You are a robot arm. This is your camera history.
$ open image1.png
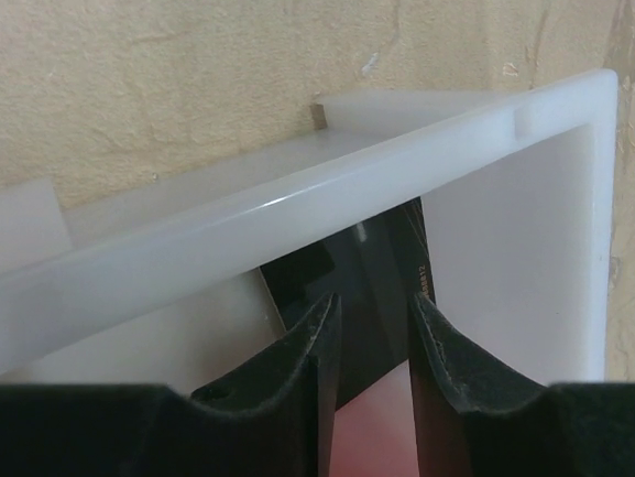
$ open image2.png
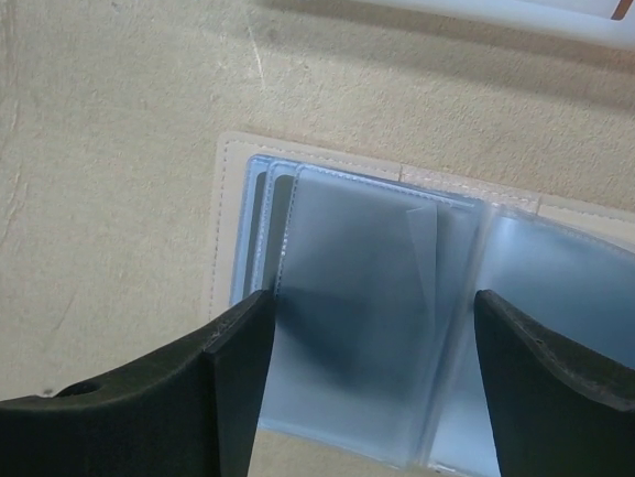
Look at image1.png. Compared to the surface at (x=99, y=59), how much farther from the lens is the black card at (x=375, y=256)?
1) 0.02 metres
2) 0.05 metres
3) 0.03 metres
2
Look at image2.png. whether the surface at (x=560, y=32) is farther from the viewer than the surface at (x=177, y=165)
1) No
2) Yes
1
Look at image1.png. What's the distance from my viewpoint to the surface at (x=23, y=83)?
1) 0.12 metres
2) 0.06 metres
1
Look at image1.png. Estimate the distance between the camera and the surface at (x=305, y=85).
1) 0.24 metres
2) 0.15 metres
2
